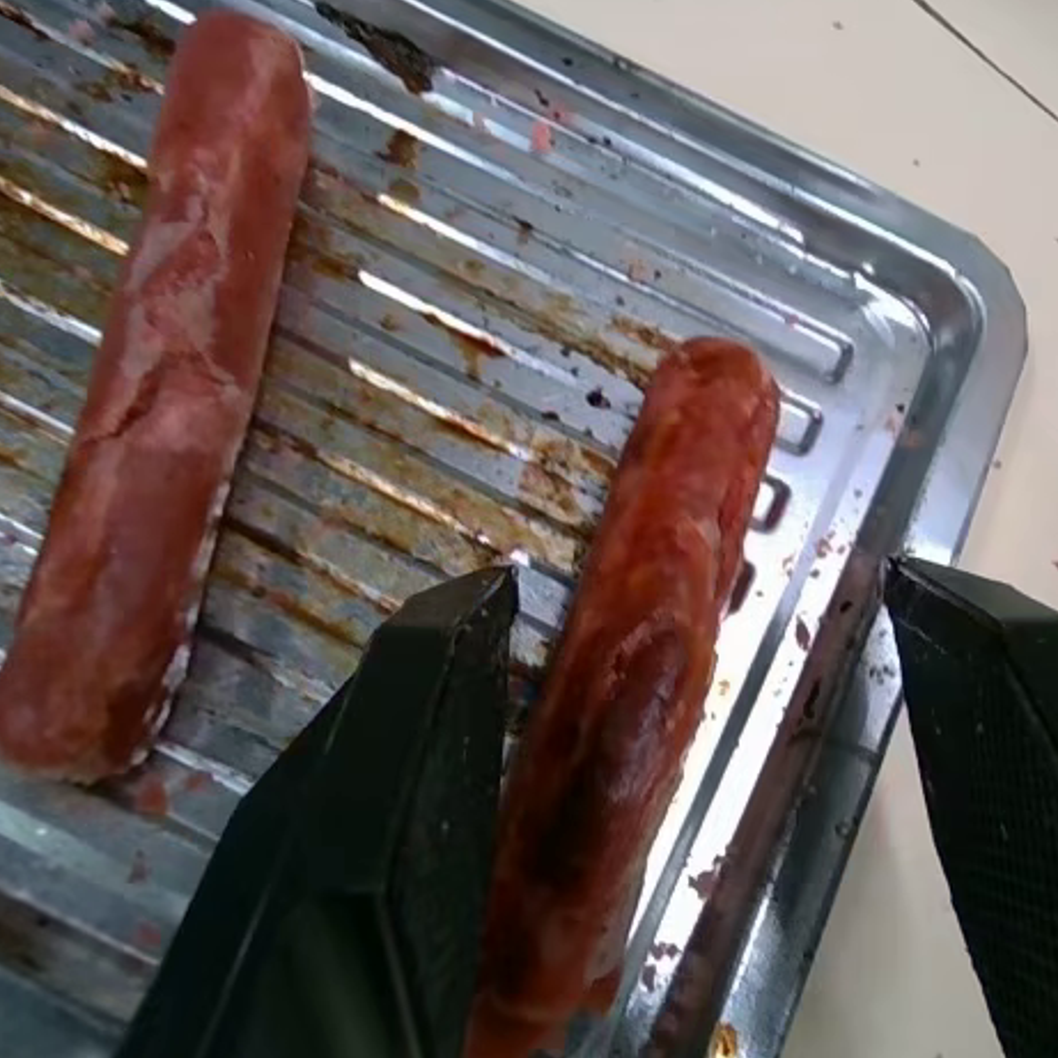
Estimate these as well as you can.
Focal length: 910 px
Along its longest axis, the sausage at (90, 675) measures 9.7 centimeters.
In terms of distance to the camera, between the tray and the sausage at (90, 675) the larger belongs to the tray.
